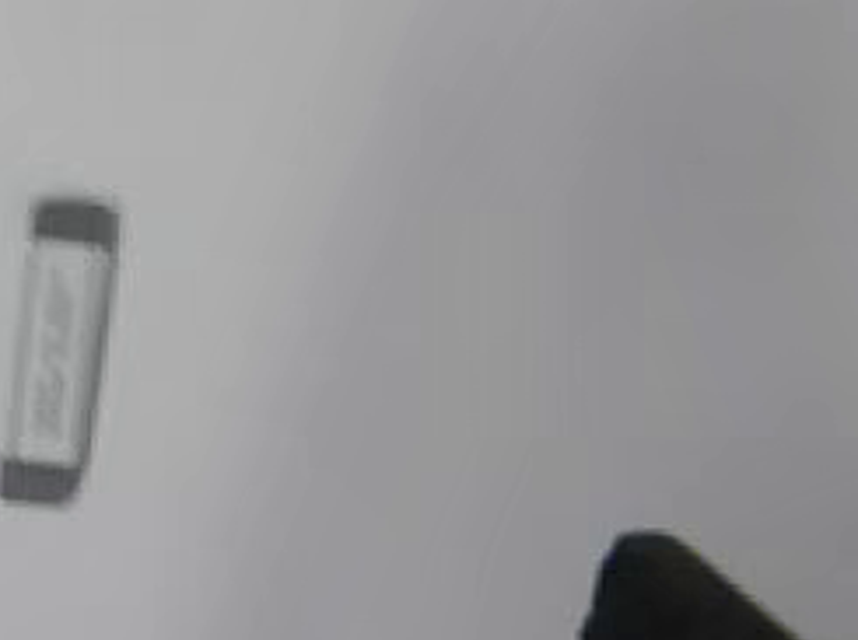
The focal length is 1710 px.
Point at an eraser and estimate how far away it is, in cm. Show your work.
Pixel: (75, 232)
Edge pixels: (40, 502), (80, 200)
Apparent size = √((80 - 40)² + (502 - 200)²) = 305 px
Physical size ≈ 6.3 cm
Depth = focal length × physical size / apparent size = 1710 × 6.3 / 305 = 35.3 cm
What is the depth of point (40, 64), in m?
0.336
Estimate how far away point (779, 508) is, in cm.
35.7
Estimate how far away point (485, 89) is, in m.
0.341
